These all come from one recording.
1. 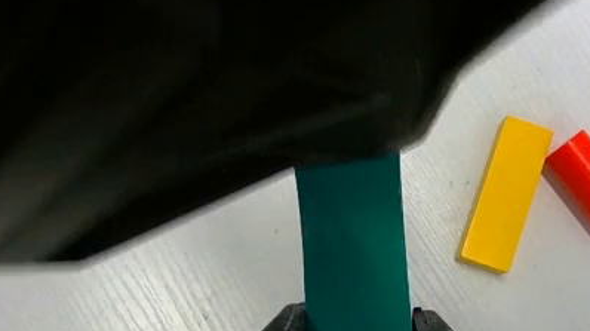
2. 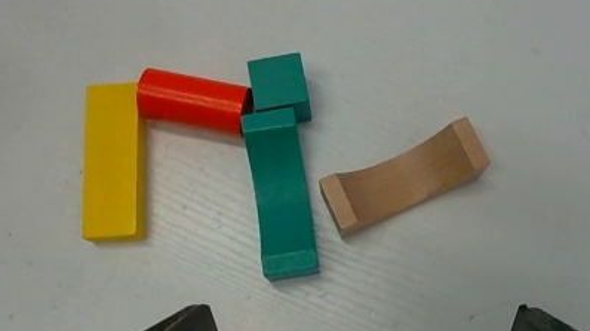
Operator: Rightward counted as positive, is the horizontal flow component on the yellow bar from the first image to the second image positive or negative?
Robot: negative
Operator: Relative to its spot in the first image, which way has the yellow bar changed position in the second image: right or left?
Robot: left
